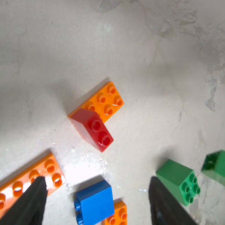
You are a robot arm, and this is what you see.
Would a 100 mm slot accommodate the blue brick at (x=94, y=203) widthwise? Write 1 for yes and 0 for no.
1

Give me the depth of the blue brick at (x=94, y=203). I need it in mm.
171

